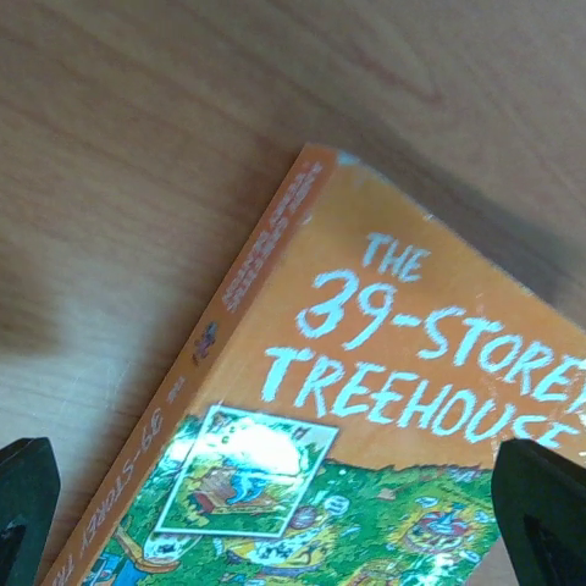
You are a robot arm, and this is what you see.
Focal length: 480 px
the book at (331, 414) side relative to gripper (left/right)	right
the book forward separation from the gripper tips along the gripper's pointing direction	30 millimeters
